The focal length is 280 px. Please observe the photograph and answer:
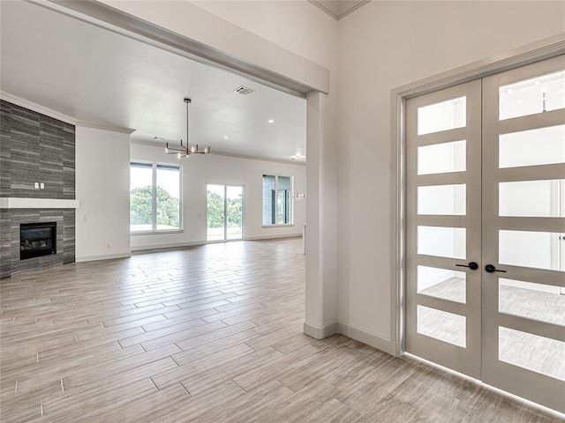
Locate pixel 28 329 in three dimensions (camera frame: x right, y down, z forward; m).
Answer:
(-3.08, 1.43, 3.41)

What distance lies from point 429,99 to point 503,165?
886 millimetres

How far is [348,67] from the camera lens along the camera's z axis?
3.17 metres

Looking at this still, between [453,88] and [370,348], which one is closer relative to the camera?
[453,88]

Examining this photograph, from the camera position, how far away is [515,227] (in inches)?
83.6

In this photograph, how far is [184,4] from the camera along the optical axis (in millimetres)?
2113

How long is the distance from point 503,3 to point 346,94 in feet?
4.74

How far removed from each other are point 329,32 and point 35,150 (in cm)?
673

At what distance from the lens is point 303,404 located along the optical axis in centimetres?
208

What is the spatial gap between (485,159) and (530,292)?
1054 millimetres

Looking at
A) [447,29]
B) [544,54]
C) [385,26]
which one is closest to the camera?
[544,54]

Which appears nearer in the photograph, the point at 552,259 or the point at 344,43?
the point at 552,259

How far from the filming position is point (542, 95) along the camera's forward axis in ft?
6.64

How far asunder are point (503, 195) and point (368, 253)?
1.26 m

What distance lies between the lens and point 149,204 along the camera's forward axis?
972 centimetres

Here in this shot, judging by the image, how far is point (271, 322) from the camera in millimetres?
3559

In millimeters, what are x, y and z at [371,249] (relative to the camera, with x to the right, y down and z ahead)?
(926, 401, 2938)

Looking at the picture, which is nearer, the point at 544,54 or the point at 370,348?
the point at 544,54

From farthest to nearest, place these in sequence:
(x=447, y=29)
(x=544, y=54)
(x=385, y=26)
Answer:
1. (x=385, y=26)
2. (x=447, y=29)
3. (x=544, y=54)

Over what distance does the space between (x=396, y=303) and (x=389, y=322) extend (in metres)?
0.22

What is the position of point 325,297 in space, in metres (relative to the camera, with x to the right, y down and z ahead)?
(0.48, 0.96, 3.14)

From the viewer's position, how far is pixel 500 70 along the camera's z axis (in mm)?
2164

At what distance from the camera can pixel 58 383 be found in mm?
2350
